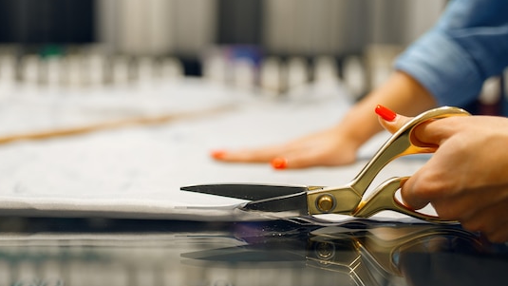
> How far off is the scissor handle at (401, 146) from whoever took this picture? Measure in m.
~0.707m
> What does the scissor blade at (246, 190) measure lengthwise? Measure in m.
~0.100m
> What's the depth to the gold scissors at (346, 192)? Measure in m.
~0.710m
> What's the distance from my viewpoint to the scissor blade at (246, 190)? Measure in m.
~0.735m
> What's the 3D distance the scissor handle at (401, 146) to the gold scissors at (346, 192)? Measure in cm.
~5.5cm
